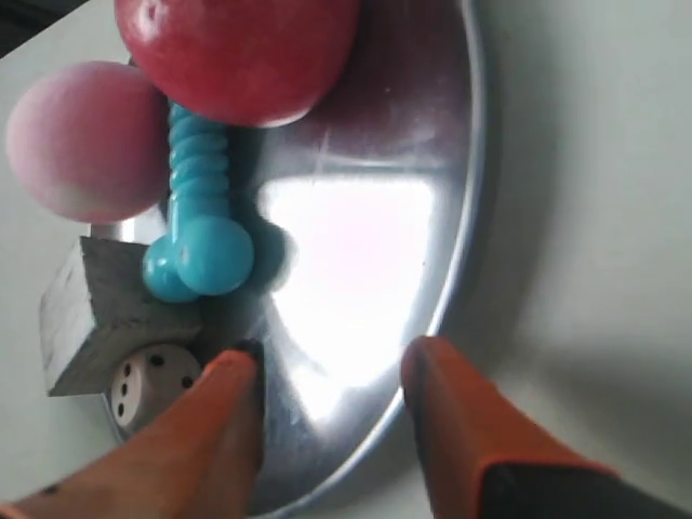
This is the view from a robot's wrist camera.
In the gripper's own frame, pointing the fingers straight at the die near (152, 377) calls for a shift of 7.9 cm left and 6.2 cm down.
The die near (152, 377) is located 13.4 cm from the end effector's fingertips.
